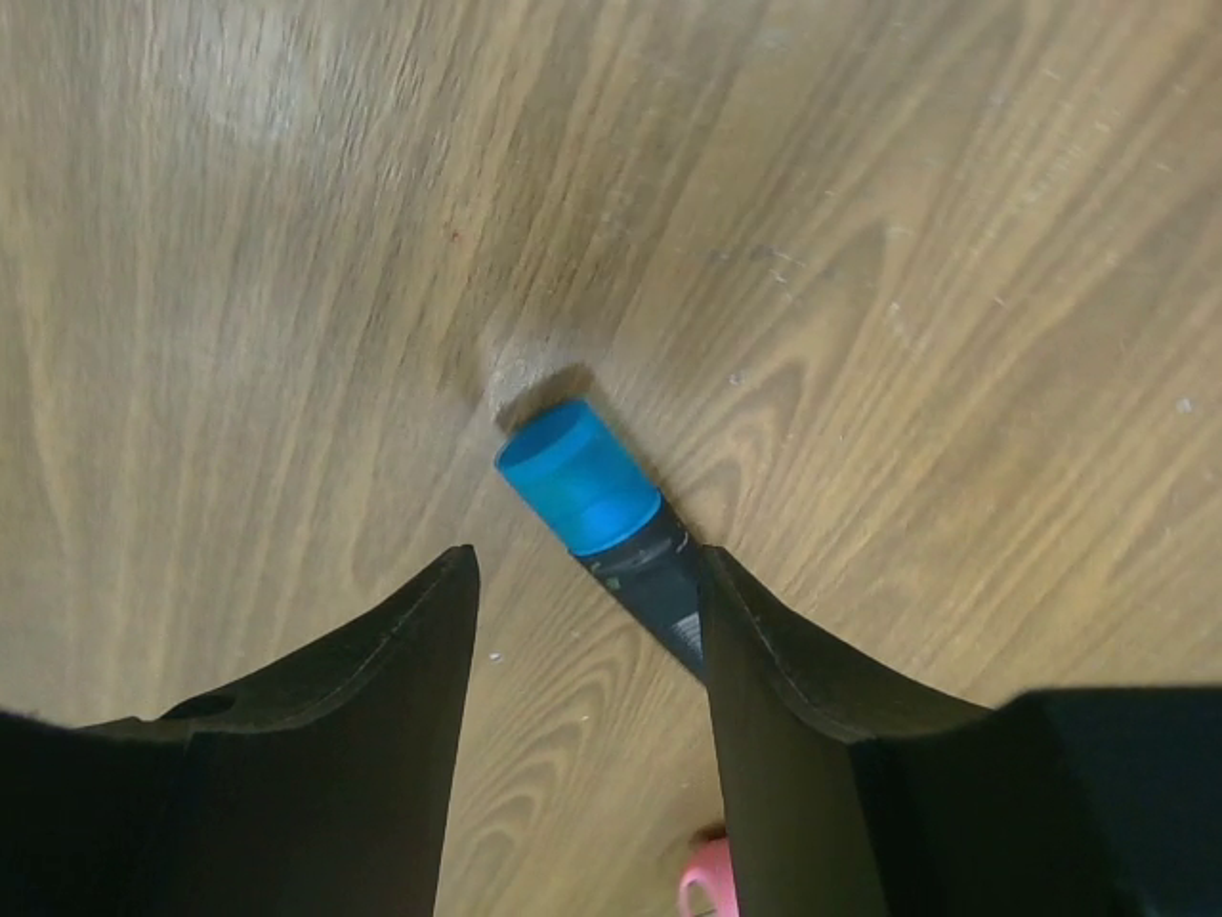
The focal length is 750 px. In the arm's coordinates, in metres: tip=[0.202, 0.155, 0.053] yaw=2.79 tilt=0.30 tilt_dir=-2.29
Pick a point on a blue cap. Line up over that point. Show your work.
Blue cap: pixel (566, 467)
Spot straight below the gripper: (575, 487)
Offset right in the picture: about -0.002 m
Offset up in the picture: about 0.006 m
Picture right, in the arm's axes = (cos(yaw), sin(yaw)) = (cos(2.79), sin(2.79)) = (-0.939, 0.344)
Picture up, in the arm's axes = (-sin(yaw), cos(yaw)) = (-0.344, -0.939)
Move = offset right * picture right + offset up * picture up = -0.002 * (-0.939, 0.344) + 0.006 * (-0.344, -0.939) = (0.000, -0.006) m
Target = tip + move = (0.202, 0.155) + (0.000, -0.006) = (0.202, 0.149) m
Length of the move = sqrt(0.000^2 + (-0.006)^2) = 0.006 m
Lined up already (within 0.02 m)? 0.006 < 0.02, so yes
